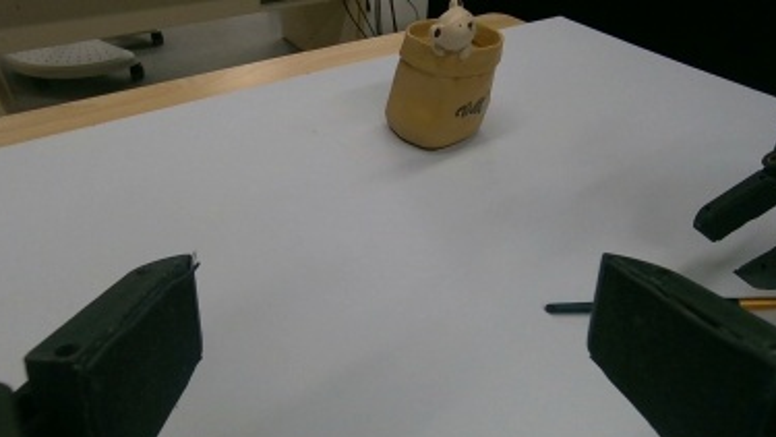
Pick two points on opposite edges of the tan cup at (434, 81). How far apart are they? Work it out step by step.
Physical size: about 7.3 cm
Edges: (397, 72), (489, 95)
Apparent size = sqrt((489 - 397)^2 + (95 - 72)^2) = 95 px
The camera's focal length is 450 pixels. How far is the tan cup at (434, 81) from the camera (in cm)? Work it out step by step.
Depth = focal length * physical size / apparent size = 450 * 7.3 / 95 = 34.6 cm
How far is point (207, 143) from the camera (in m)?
0.351
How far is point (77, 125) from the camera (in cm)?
39.7
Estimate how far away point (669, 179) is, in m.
0.344
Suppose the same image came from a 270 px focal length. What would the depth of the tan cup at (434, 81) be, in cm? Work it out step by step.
Depth = focal length * physical size / apparent size = 270 * 7.3 / 95 = 20.7 cm
